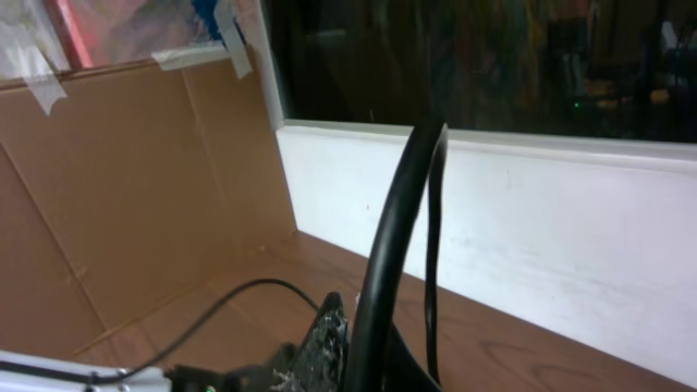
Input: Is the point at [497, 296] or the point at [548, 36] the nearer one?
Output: point at [548, 36]
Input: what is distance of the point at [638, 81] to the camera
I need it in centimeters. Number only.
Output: 52.4
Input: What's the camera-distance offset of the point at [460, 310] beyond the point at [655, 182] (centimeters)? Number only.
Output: 27.5
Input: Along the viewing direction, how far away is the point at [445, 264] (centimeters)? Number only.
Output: 82.4
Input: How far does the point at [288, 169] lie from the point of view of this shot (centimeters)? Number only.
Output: 114.4
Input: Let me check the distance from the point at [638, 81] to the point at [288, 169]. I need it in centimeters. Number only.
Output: 88.4
